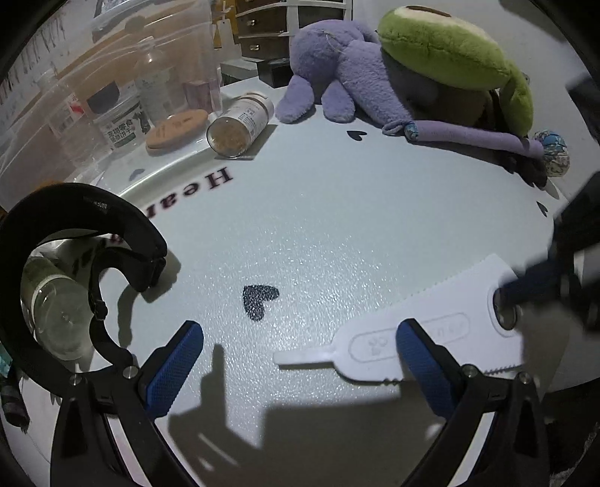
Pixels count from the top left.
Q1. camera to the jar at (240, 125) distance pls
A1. That's 192 mm.

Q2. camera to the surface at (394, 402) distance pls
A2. That's 105 mm.

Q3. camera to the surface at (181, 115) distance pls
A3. That's 273 mm.

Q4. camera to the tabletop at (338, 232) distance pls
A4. That's 166 mm.

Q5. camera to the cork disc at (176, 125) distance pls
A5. That's 253 mm.

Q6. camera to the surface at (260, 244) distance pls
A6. That's 165 mm.

